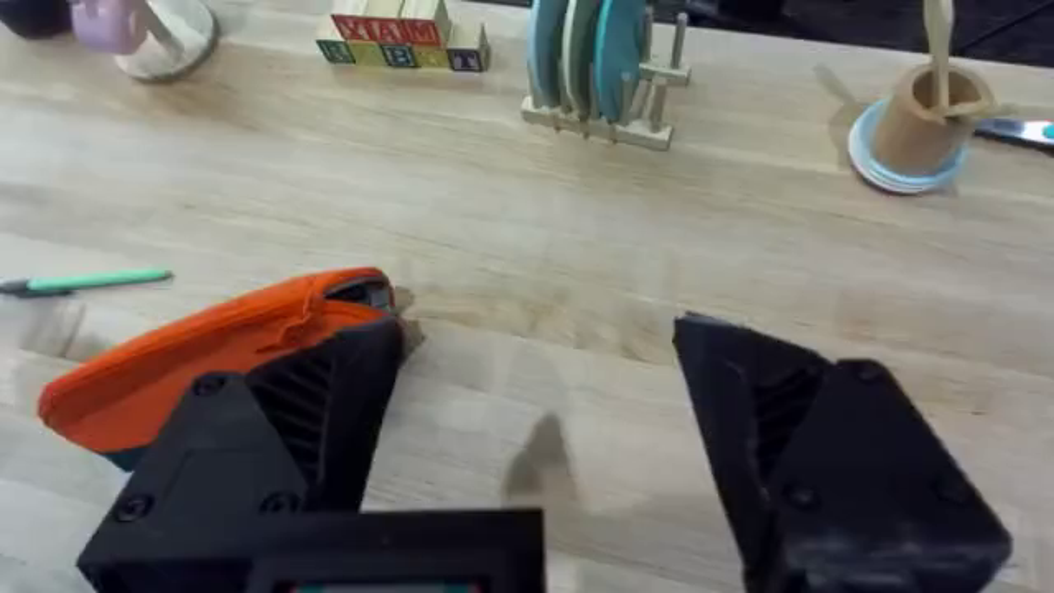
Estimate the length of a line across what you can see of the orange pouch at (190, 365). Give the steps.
Real size: about 22.1 cm
Edges: (58, 432), (379, 272)
Apparent size = sqrt((379 - 58)^2 + (432 - 272)^2) = 359 px
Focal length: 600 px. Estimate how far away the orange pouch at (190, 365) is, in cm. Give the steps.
Depth = focal length * real size / apparent size = 600 * 22.1 / 359 = 36.9 cm
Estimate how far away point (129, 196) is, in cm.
52.4
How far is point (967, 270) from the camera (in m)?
0.44
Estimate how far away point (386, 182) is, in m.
0.51
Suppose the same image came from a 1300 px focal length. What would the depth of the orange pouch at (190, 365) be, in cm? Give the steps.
Depth = focal length * real size / apparent size = 1300 * 22.1 / 359 = 80.0 cm
